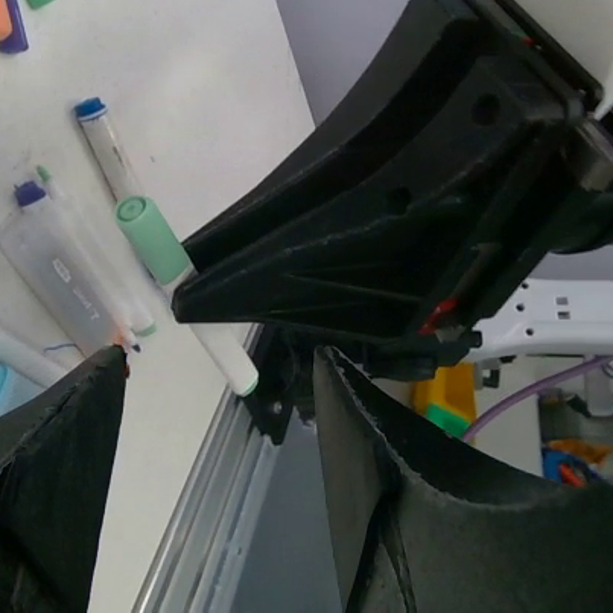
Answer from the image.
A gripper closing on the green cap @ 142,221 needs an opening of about 0.012 m.
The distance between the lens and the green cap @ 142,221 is 0.166 m.
